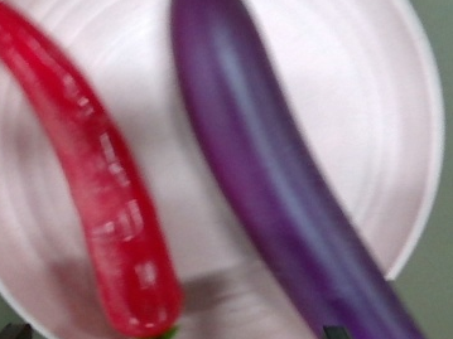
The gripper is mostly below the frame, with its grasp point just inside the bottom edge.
Relative to the fingertips, the closer of the purple eggplant and the round matte pale pink plate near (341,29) is the purple eggplant.
